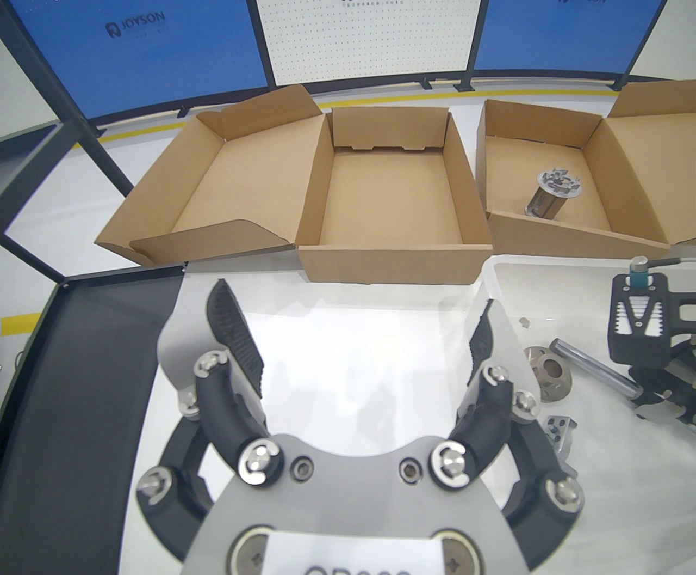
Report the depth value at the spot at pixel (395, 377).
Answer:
About 26.9 cm
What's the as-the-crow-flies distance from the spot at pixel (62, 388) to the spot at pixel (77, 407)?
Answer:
About 4.8 cm
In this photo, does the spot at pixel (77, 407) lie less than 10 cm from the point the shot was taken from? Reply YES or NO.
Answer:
NO
